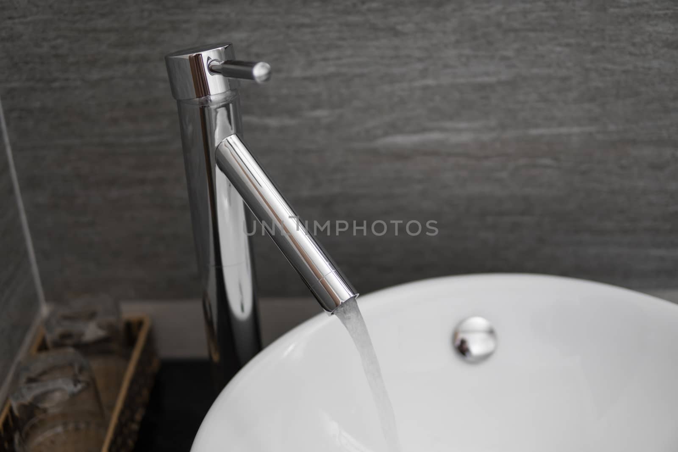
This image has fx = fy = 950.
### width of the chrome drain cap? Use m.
0.036 m

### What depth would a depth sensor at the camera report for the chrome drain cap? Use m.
0.769 m

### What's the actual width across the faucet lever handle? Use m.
0.011 m

